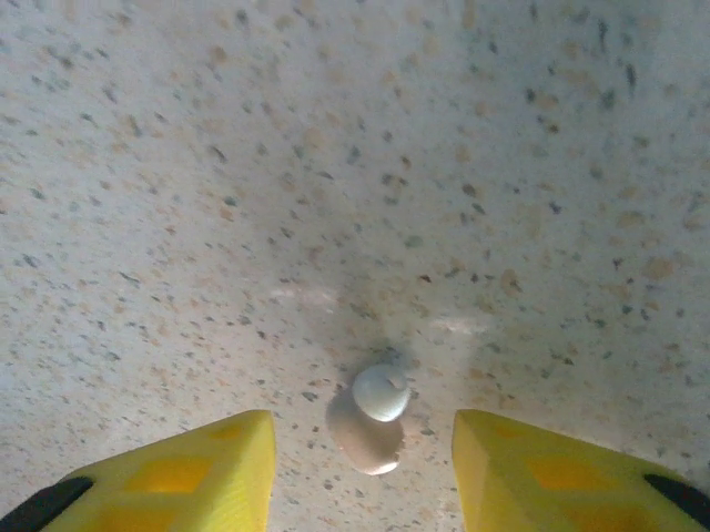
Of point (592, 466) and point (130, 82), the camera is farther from point (130, 82).
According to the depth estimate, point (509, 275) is 82 millimeters from the camera.
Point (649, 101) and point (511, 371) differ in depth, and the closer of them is point (649, 101).
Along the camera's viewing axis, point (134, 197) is 107 millimeters out.
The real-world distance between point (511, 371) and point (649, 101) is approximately 55 millimeters.
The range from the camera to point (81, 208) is 115 millimeters.
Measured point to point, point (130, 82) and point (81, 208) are 41 millimeters apart.
